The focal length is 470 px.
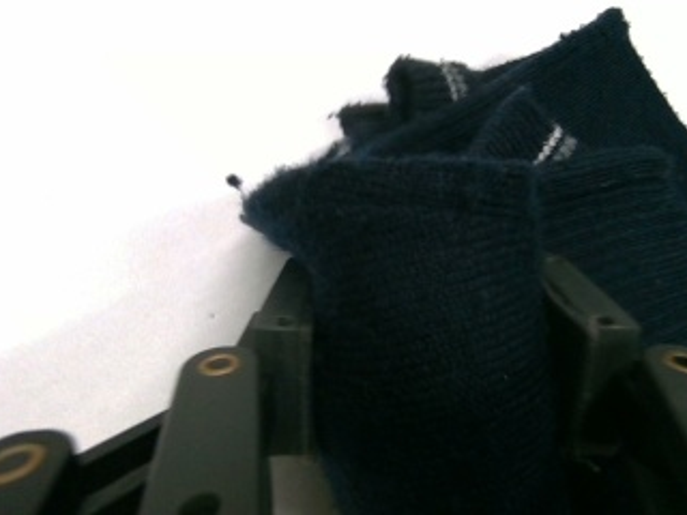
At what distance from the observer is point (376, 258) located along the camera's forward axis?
0.079m

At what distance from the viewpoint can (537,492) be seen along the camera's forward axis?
0.077m

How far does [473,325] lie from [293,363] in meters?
0.030

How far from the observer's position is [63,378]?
0.106m

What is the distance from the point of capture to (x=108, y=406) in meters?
0.105

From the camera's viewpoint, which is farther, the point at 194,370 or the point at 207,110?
the point at 207,110

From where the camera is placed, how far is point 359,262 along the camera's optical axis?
0.079 m

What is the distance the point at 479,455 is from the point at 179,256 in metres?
0.088

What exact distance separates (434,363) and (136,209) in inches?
3.63

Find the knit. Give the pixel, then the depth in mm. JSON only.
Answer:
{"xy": [426, 322], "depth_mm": 76}

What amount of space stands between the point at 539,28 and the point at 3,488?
24.7 centimetres

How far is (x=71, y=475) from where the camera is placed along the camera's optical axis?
0.059 m

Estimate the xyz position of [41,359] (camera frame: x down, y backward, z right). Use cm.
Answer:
(2.2, -10.7, -6.6)

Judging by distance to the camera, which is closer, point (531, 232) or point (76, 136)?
point (531, 232)

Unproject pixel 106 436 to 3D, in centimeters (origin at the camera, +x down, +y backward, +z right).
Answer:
(3.8, -10.3, -5.0)

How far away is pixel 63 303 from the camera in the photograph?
4.44 inches

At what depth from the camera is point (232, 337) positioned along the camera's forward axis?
11.8cm
